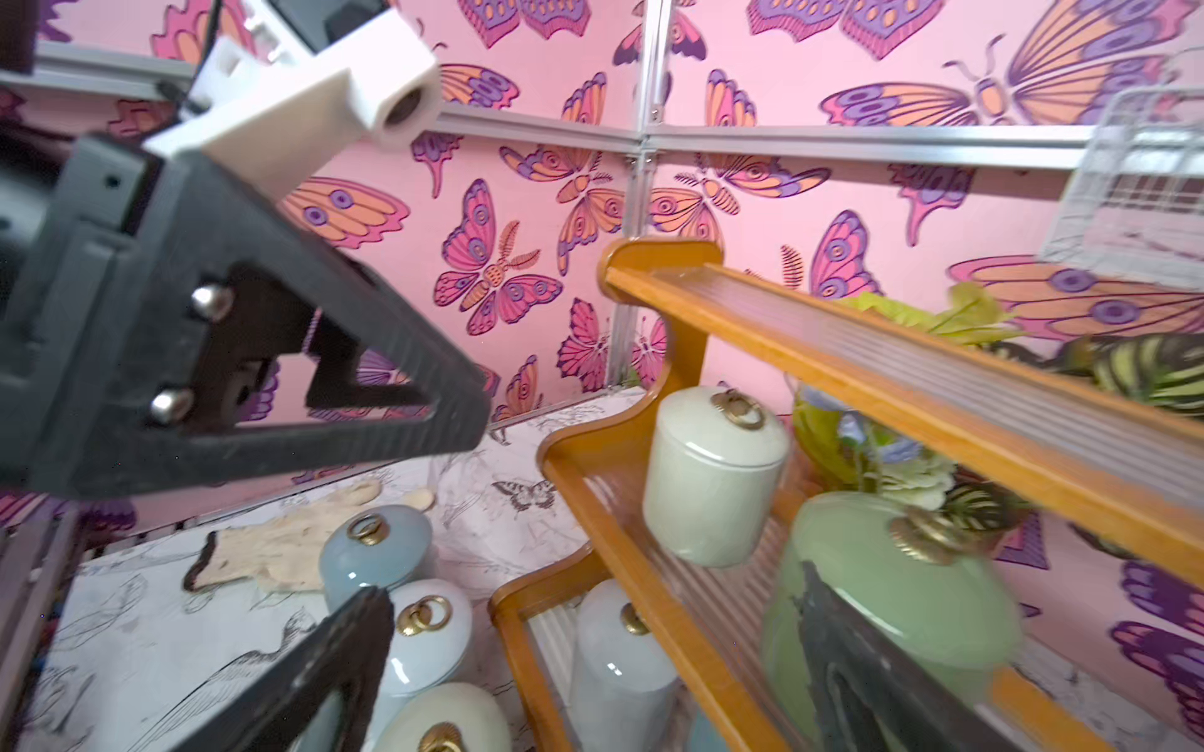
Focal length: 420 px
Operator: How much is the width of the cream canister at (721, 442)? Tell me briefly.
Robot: The width of the cream canister at (721, 442) is 69mm.
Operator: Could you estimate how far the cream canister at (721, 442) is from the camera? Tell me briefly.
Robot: The depth of the cream canister at (721, 442) is 221mm.
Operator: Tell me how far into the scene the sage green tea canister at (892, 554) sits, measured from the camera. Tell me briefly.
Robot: The sage green tea canister at (892, 554) has a depth from the camera of 159mm.
